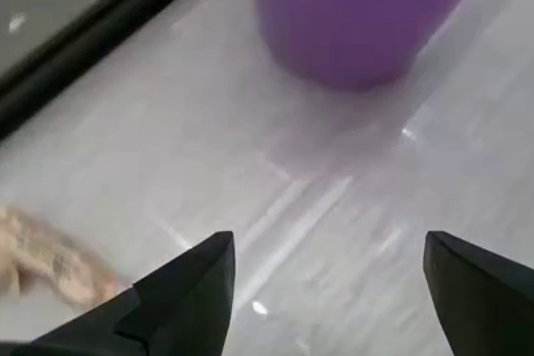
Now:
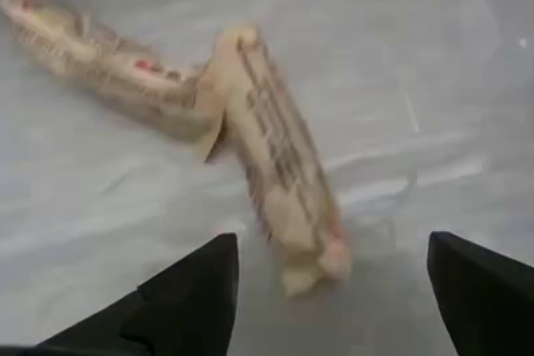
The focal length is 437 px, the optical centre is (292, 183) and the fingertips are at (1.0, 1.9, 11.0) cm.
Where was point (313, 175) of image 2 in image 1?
[79, 260]
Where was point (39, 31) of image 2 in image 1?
out of view
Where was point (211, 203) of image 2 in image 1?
[37, 313]
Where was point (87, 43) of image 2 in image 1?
out of view
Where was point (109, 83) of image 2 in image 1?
out of view
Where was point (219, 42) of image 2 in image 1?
out of view
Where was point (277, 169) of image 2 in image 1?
[55, 271]
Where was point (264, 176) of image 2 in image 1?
[50, 278]
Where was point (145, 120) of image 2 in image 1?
out of view
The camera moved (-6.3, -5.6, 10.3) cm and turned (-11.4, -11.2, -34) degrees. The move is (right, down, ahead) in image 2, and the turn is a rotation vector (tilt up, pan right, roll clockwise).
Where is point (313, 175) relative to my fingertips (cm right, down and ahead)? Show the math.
In image 1: (79, 260)
Lens distortion: small
Without the rotation = (79, 260) rotated by (11.4, 11.2, 34) degrees = (189, 75)
Shift in x = 189 − 313 = -124 px
Pixels from centre = 189 − 292 = -103 px
Depth = (focal length × move right − pixels from centre × move ahead) ÷ shift = (437 × (-6.3) − (-103) × 10.3) ÷ (-124) = (-2753.1 − (-1060.9)) ÷ (-124) = -1692.2 ÷ (-124) = 13.6 cm
Right of the camera = (x − centre x) × depth ÷ focal length = (313 − 292) × 13.6 ÷ 437 = 0.7 cm
Down from the camera = (y − centre y) × depth ÷ focal length = (175 − 183) × 13.6 ÷ 437 = -0.2 cm
From the fingertips = (right, down, depth) − fingertips = (0.7, -0.2, 13.6) − (1.0, 1.9, 11.0) = (-0.3, -2.1, 2.6) cm
Between the fingers? no
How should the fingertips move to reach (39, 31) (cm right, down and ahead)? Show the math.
In image 1: out of view, so can't triangulate
Depth ≈ 12.8 cm
Right of the camera = (x − centre x) × depth ÷ focal length = (39 − 292) × 12.8 ÷ 437 = -7.4 cm
Down from the camera = (y − centre y) × depth ÷ focal length = (31 − 183) × 12.8 ÷ 437 = -4.5 cm
From the fingertips = (right, down, depth) − fingertips = (-7.4, -4.5, 12.8) − (1.0, 1.9, 11.0) = (-8.4, -6.4, 1.8) cm
Between the fingers? no
